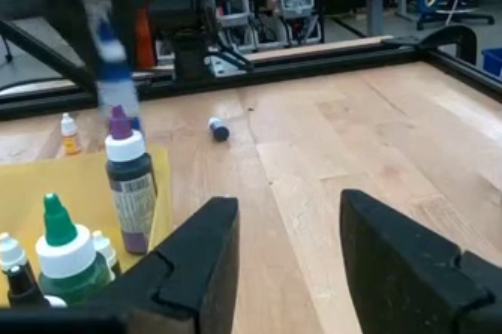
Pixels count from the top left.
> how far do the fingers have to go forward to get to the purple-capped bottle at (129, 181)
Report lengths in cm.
around 22.2 centimetres
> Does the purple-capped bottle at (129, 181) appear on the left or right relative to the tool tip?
left
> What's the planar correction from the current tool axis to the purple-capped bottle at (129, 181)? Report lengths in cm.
left 9.5 centimetres, then down 10.8 centimetres
